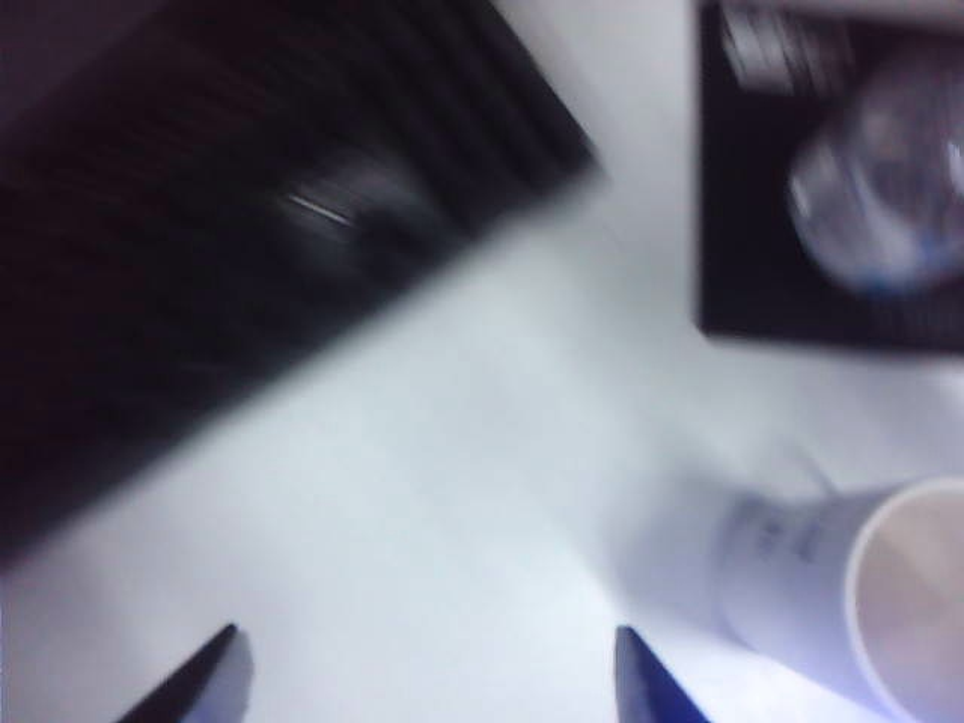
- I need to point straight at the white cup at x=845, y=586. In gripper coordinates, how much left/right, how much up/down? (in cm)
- You'd move 12.1 cm right and 9.0 cm down.
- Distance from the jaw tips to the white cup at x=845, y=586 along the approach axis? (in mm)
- Looks like 95 mm.
